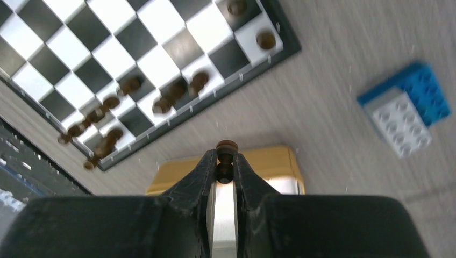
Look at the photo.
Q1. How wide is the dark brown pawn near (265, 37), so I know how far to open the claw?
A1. 0.7 inches

